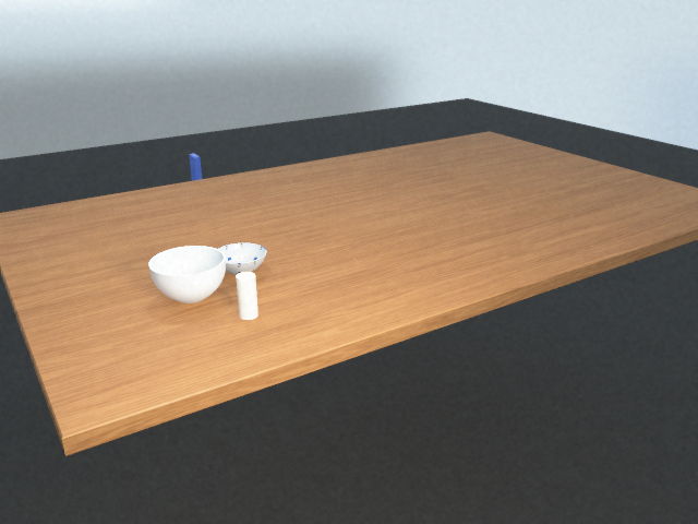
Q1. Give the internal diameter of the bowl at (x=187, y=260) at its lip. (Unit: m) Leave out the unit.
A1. 0.120

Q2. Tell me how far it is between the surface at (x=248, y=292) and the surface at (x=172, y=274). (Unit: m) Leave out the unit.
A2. 0.192

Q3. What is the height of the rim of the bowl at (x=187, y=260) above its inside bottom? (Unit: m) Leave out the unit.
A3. 0.066

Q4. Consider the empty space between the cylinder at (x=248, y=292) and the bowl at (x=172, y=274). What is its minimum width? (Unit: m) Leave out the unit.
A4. 0.050

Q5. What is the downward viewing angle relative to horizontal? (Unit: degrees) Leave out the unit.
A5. 24

